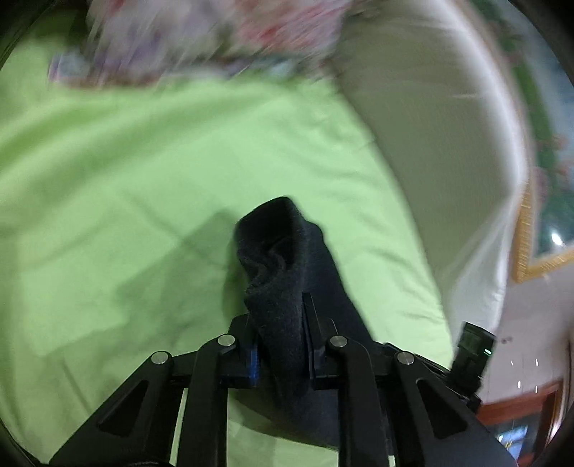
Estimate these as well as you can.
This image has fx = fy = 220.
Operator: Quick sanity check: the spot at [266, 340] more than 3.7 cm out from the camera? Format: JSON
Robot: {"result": true}
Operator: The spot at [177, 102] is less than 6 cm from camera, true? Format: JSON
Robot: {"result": false}
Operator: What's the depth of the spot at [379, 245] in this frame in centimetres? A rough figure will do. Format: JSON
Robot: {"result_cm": 36}
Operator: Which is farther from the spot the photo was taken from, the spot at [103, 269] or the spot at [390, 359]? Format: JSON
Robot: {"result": "spot at [103, 269]"}
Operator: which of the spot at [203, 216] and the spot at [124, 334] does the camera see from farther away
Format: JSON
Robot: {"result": "spot at [203, 216]"}
